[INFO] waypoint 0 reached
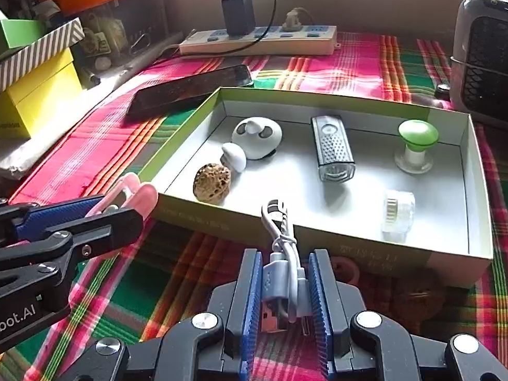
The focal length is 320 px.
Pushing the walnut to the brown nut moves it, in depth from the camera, closer
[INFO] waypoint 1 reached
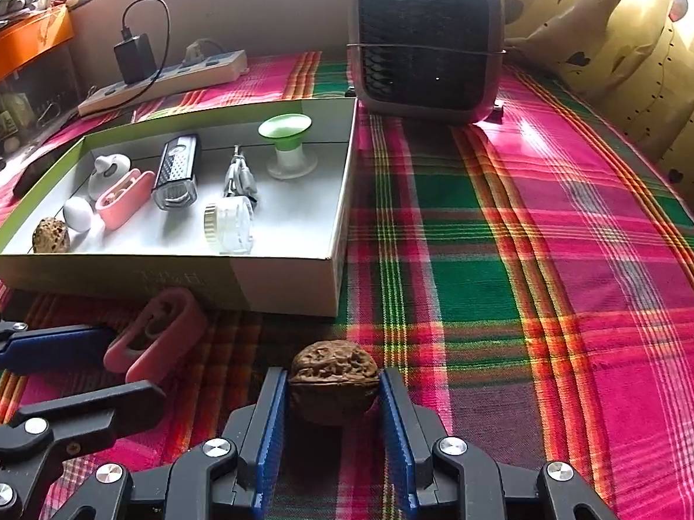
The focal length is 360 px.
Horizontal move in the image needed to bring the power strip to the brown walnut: right.
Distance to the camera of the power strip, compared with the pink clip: farther.
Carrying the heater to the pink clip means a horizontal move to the left in the frame.
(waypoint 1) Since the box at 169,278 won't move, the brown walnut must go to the left in the image to meet it.
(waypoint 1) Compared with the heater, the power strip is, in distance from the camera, farther.
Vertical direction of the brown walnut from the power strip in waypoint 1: down
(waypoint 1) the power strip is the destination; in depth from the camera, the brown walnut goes farther
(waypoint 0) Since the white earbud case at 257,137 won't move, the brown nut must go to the left in the image to meet it.
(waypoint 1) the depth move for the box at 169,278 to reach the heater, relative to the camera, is farther
